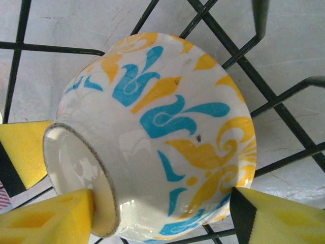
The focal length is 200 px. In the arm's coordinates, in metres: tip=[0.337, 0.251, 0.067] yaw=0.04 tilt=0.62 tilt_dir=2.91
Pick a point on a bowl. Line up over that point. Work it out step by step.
Bowl: at (162, 132)
Spot straight below the gripper: (163, 198)
Offset right in the image ≈ 0.005 m
Offset up in the image ≈ 0.036 m
Image right, in the arm's axes = (cos(yaw), sin(yaw)) = (cos(0.04), sin(0.04)) = (0.999, 0.040)
Image up, in the arm's axes = (-sin(yaw), cos(yaw)) = (-0.040, 0.999)
Move = offset right × image right + offset up × image up = 0.005 × (0.999, 0.040) + 0.036 × (-0.040, 0.999) = (0.004, 0.036) m
Target = tip + move = (0.337, 0.251) + (0.004, 0.036) = (0.341, 0.287) m
Distance to move = √(0.004² + 0.036²) = 0.036 m
Lined up already (within 0.02 m)? 0.036 ≥ 0.02, so no
